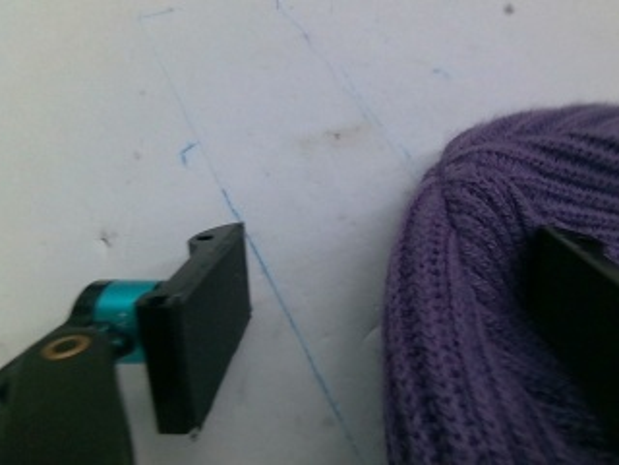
Operator: How far does the spot at (x=322, y=186) lie from the point of view of this shot? Answer in a sentence.
Robot: I'd estimate 12.4 cm.
Operator: Is the spot at (x=161, y=425) farther from the camera than the spot at (x=532, y=37), or is it the other way around? Answer in a sentence.
Robot: I'd go with the spot at (x=532, y=37).
Operator: Distance to the spot at (x=262, y=221) exceeds distance to the spot at (x=403, y=295) by how much? Answer in a sentence.
Robot: It's 3.6 cm deeper.
Operator: What's the z-distance of the spot at (x=198, y=371) from the camera? Answer in a sentence.
Robot: It's 7.0 cm away.
Operator: Let me know the depth of the spot at (x=339, y=171). Answer in a sentence.
Robot: It's roughly 12.7 cm from the lens.
Operator: Between the spot at (x=403, y=295) and the spot at (x=532, y=37), what's the distance? Tell me briefly.
Robot: Straight line: 14.6 cm.
